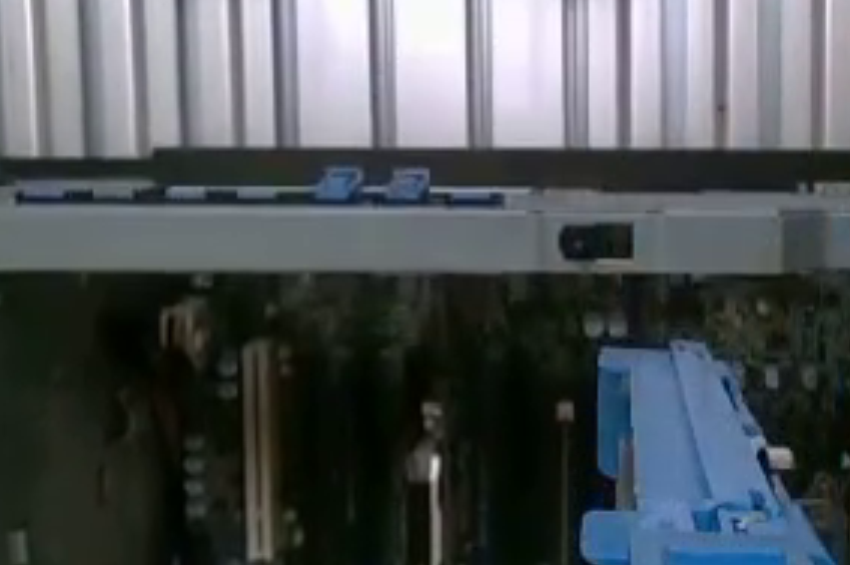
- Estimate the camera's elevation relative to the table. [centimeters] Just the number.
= 48.4
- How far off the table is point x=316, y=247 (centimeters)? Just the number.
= 16.4
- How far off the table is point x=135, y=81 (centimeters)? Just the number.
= 0.0
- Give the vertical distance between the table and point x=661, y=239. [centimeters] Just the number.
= 16.6
